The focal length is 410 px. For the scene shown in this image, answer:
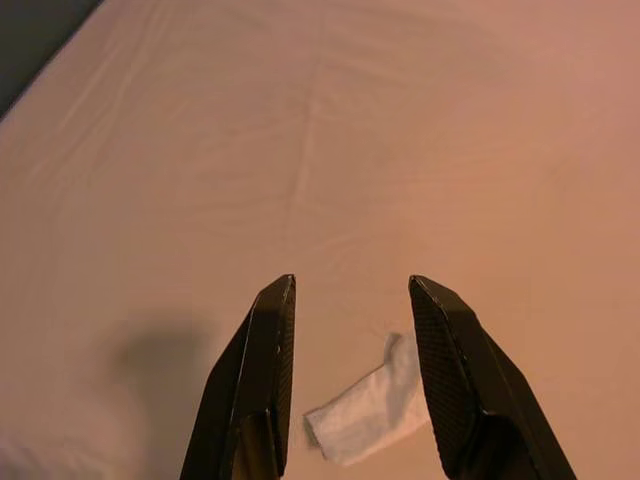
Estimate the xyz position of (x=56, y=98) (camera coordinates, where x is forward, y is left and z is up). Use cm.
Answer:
(51.0, 33.4, 17.7)

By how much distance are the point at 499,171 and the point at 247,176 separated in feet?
0.804

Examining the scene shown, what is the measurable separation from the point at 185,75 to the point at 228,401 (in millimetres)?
532

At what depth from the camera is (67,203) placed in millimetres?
415

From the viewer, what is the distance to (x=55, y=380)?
0.316 meters

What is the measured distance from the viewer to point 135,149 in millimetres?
451

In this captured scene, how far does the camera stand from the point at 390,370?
11.22 inches

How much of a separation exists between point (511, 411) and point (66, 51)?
0.692m

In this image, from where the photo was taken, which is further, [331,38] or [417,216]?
[331,38]

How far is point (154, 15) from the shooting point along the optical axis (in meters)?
0.605

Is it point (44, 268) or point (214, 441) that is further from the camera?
point (44, 268)

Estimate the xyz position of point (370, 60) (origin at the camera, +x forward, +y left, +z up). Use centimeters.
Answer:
(49.9, -6.2, 21.9)

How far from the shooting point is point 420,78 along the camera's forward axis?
470mm

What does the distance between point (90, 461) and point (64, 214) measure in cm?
23.7

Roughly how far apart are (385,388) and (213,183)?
258 millimetres

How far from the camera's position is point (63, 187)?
0.428m

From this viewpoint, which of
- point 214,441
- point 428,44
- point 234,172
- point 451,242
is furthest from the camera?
point 428,44

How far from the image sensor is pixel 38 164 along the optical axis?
1.474 feet

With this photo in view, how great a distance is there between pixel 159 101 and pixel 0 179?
191 millimetres

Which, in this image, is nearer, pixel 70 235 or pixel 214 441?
pixel 214 441

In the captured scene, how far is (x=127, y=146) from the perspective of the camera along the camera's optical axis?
0.455 meters

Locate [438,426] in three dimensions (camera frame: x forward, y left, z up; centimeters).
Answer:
(8.4, -2.5, -3.9)

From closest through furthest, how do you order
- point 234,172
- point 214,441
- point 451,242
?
point 214,441 < point 451,242 < point 234,172
